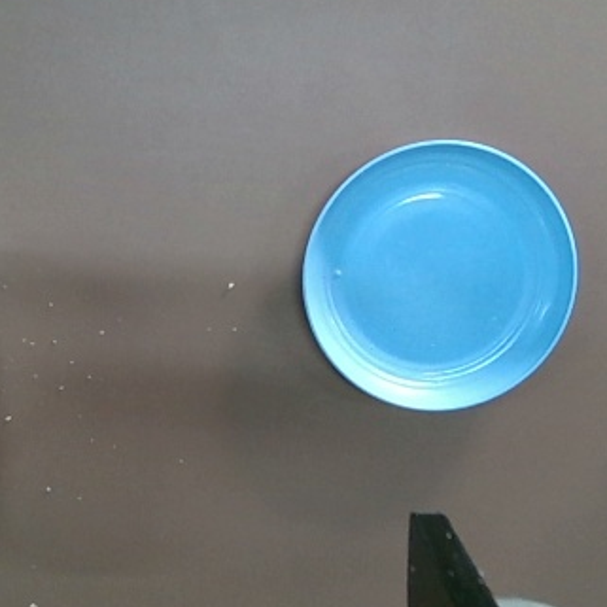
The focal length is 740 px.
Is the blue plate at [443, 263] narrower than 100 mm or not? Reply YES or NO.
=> NO
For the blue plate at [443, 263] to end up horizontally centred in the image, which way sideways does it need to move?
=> left
